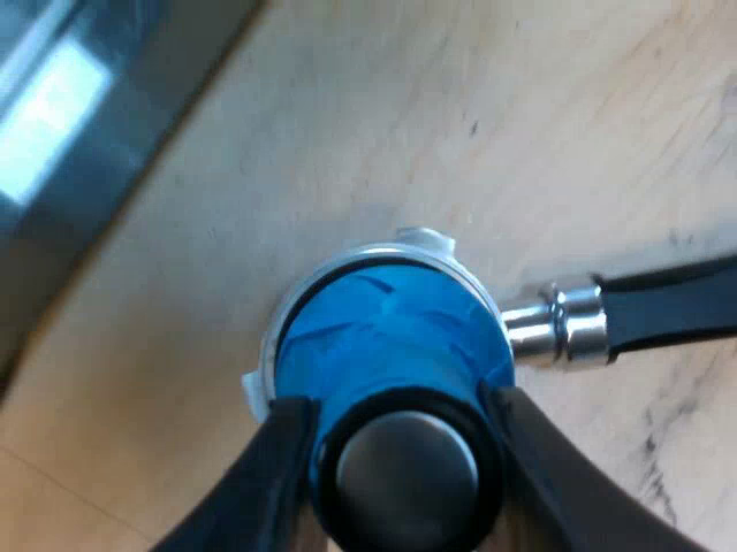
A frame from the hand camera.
Of the blue tamper located at [392, 339] and the holder located at [555, 327], the camera is closer to the blue tamper.
In this image, the depth of point [31, 432] is roughly 19.2 centimeters.
A string stretched from the holder located at [555, 327] to the blue tamper located at [392, 339] would measure 8.2 centimeters.
The photo places point [493, 22] at a depth of 21.3 centimeters.
